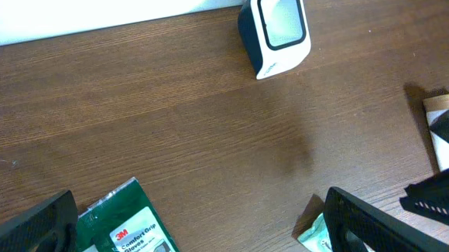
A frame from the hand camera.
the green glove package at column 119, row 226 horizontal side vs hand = Left
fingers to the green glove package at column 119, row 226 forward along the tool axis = 163mm
